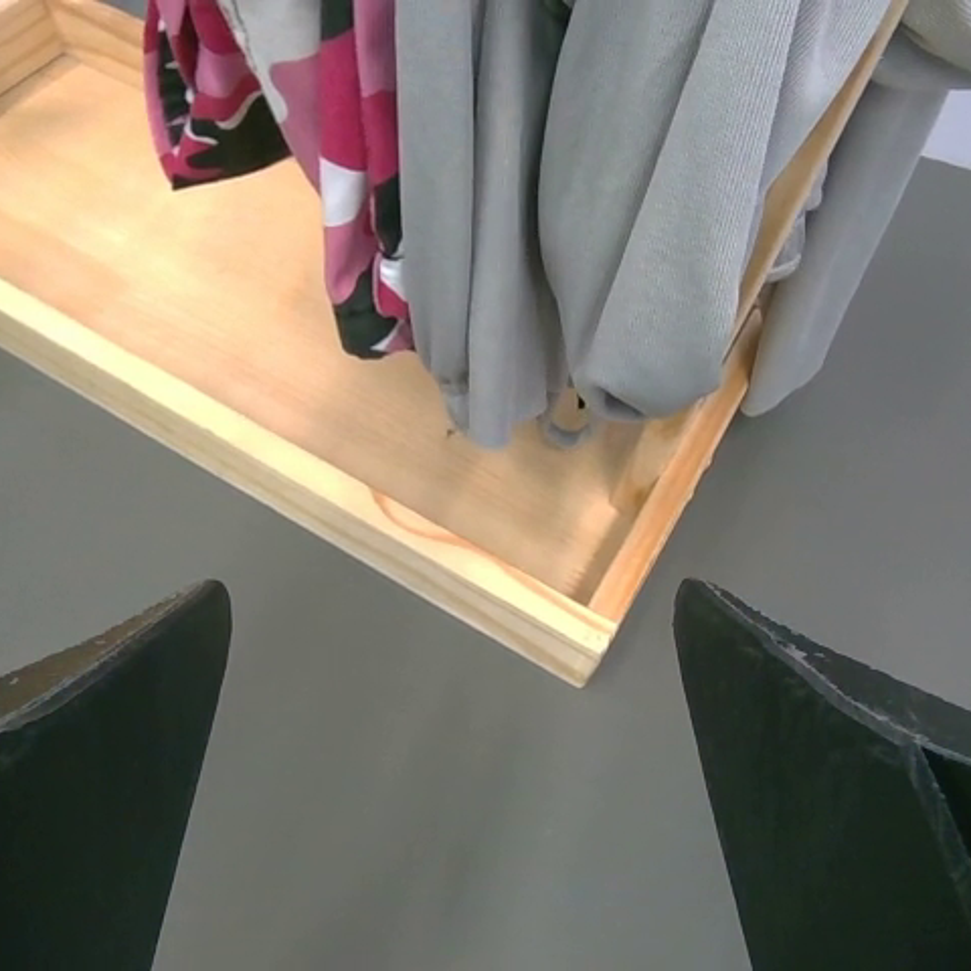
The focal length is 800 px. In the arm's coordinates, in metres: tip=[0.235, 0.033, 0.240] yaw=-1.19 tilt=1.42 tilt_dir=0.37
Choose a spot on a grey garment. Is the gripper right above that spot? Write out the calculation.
Grey garment: at (949, 45)
Where the gripper would land: (434, 813)
Gap right in the picture ≈ 0.135 m
Gap up in the picture ≈ 0.158 m
Picture right, in the arm's axes = (cos(yaw), sin(yaw)) = (cos(-1.19), sin(-1.19)) = (0.372, -0.928)
Picture up, in the arm's axes = (-sin(yaw), cos(yaw)) = (0.928, 0.372)
Move = gap right × picture right + gap up × picture up = 0.135 × (0.372, -0.928) + 0.158 × (0.928, 0.372) = (0.197, -0.067) m
Target = tip + move = (0.235, 0.033) + (0.197, -0.067) = (0.432, -0.034) m
Length of the move = √(0.197² + (-0.067)²) = 0.208 m
Lined up (within 0.02 m)? 0.208 ≥ 0.02, so no
